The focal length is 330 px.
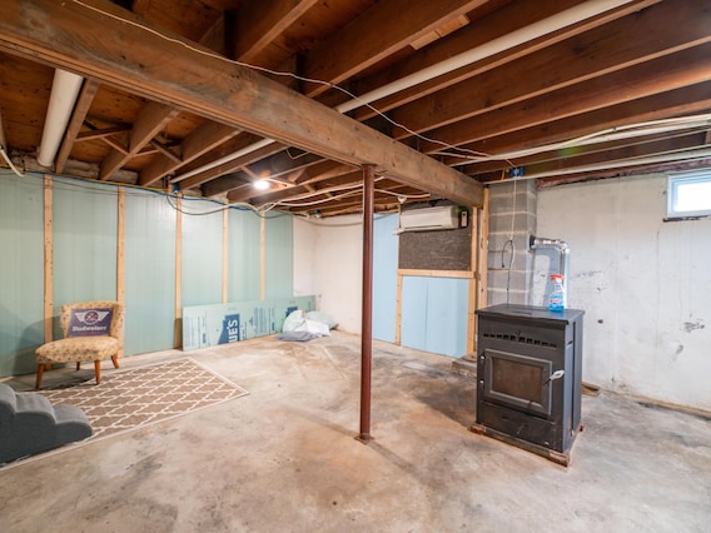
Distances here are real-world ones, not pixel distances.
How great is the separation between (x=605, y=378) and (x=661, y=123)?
2.43m

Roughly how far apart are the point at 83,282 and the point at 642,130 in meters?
5.42

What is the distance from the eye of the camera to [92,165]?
151 inches

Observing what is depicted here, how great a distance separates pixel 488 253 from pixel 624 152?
1473mm

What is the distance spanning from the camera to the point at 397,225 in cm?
513

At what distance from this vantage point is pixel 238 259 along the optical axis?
5168mm

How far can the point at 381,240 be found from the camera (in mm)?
5338

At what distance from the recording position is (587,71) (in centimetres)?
173

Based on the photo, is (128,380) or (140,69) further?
(128,380)

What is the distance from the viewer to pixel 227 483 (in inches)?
71.7

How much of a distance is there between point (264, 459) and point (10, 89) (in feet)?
9.81

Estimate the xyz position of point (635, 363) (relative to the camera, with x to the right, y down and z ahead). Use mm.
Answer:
(2652, 921, 3175)

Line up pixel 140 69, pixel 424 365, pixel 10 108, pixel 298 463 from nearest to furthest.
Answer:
pixel 140 69 < pixel 298 463 < pixel 10 108 < pixel 424 365

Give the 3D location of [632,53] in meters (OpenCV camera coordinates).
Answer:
(1.33, -1.03, 1.61)

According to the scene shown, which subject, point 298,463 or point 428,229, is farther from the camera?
point 428,229

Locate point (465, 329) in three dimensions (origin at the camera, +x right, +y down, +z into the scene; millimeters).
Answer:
(1408, 815, 4252)

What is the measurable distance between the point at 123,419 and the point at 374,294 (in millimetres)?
3672

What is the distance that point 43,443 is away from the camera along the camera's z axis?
205 cm

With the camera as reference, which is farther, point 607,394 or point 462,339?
point 462,339

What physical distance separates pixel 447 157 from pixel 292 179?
67.5 inches

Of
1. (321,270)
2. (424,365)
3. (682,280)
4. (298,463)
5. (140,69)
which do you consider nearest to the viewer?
(140,69)

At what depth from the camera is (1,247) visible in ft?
10.7

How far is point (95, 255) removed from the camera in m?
3.85
